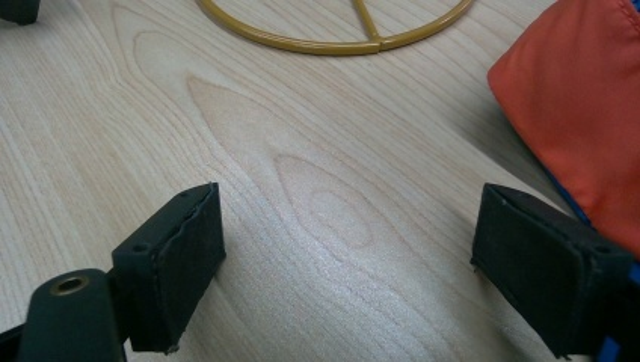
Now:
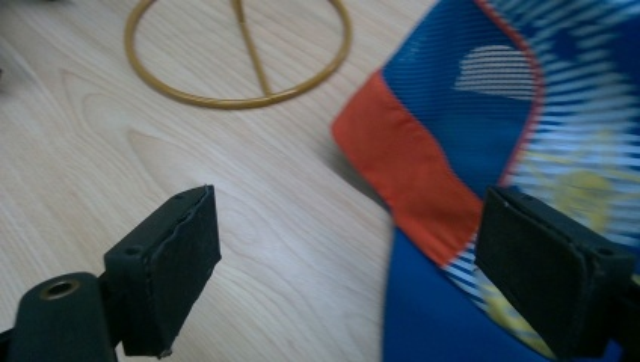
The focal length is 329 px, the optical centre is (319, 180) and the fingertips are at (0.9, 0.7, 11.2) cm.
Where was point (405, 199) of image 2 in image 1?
[618, 198]
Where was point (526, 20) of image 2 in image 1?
out of view
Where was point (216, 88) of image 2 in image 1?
[304, 29]
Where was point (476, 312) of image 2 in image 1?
out of view
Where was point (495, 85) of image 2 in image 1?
out of view
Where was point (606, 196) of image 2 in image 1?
out of view
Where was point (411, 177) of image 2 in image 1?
[635, 161]
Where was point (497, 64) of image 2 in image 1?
out of view
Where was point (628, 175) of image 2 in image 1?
out of view
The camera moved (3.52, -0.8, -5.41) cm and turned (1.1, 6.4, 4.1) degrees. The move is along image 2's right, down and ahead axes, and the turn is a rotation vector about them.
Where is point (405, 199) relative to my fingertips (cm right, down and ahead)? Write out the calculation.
Same point in image 1: (618, 198)
Lens distortion: small
With the camera's turn undone = (618, 198) rotated by (-1.1, -6.4, -4.1) degrees = (558, 184)
Shift in x = 558 - 405 = 153 px
Pixels from centre = 558 - 319 = 239 px
Depth = (focal length * move right - pixels from centre * move ahead) / shift = (329 * 3.52 - 239 * (-5.41)) / 153 = (1158.08 - (-1292.99)) / 153 = 2451.07 / 153 = 16.0 cm
Right of the camera = (x - centre x) * depth / focal length = (405 - 319) * 16.0 / 329 = 4.2 cm
Down from the camera = (y - centre y) * depth / focal length = (199 - 180) * 16.0 / 329 = 0.9 cm
From the fingertips = (right, down, depth) - fingertips = (4.2, 0.9, 16.0) - (0.9, 0.7, 11.2) = (3.3, 0.2, 4.8) cm
If I closed now, would that point be between the fingertips? no
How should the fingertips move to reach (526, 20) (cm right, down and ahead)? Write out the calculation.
Same point in image 1: out of view, so can't triangulate
Estimated depth ~ 11.1 cm
Right of the camera = (x - centre x) * depth / focal length = (526 - 319) * 11.1 / 329 = 7.0 cm
Down from the camera = (y - centre y) * depth / focal length = (20 - 180) * 11.1 / 329 = -5.4 cm
From the fingertips = (right, down, depth) - fingertips = (7.0, -5.4, 11.1) - (0.9, 0.7, 11.2) = (6.1, -6.1, -0.1) cm
If I closed now, would that point be between the fingertips? no
